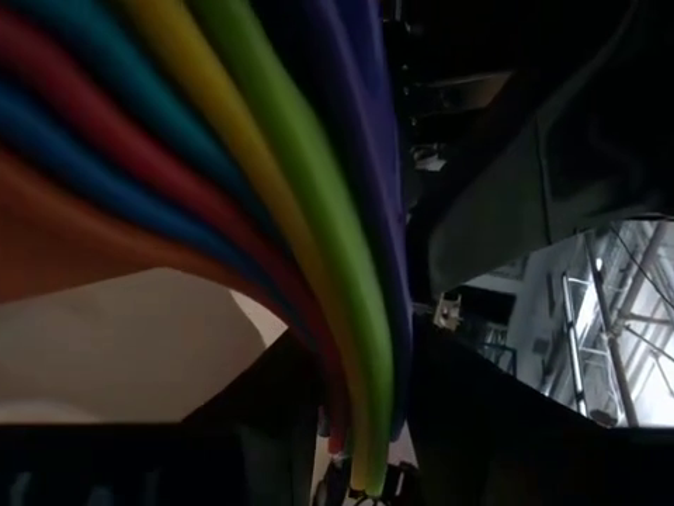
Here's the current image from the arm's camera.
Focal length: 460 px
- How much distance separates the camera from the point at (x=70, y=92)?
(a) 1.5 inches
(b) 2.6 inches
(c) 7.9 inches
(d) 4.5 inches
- b
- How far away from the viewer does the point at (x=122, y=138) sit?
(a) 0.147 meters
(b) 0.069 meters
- b
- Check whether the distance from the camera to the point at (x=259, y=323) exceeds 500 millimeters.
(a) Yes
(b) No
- b
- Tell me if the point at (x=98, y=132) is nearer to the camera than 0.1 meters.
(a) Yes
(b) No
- a
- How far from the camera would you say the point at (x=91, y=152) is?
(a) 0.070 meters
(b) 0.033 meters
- a
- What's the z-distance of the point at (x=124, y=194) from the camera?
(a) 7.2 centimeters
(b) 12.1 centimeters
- a
